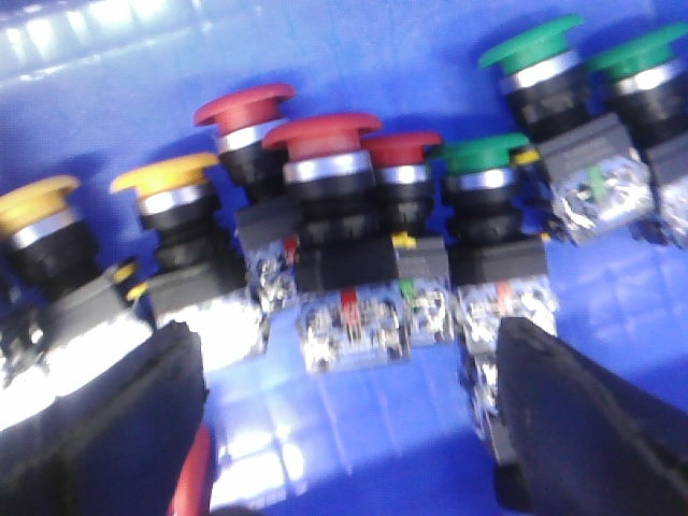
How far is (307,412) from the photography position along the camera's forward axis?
0.217 m

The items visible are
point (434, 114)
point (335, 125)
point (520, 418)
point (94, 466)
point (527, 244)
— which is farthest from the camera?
point (434, 114)

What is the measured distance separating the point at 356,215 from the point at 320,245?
0.015 meters

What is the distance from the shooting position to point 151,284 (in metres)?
0.182

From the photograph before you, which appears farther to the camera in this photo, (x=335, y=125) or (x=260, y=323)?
(x=260, y=323)

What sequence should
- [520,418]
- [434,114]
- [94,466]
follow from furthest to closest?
[434,114], [520,418], [94,466]

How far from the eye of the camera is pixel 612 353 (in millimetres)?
225

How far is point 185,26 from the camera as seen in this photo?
0.204m

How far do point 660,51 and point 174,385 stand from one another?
195 mm

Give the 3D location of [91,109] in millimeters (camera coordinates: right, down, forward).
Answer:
(-96, -47, 202)

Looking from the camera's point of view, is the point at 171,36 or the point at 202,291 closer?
the point at 202,291

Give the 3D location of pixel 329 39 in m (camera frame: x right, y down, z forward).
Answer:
(-0.006, -0.077, 0.208)

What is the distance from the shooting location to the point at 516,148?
193 mm

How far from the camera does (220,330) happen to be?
185 millimetres

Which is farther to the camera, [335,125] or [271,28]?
[271,28]

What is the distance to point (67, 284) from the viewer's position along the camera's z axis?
18.1 cm

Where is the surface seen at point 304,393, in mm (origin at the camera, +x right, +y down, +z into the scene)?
(-16, 66, 217)

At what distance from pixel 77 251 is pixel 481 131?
0.517ft

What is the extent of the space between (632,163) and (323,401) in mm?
149

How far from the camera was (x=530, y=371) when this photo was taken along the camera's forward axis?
0.092 metres

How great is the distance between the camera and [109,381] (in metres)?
0.080

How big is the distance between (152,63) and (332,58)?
69 mm

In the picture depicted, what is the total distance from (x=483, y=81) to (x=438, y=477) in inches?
6.45
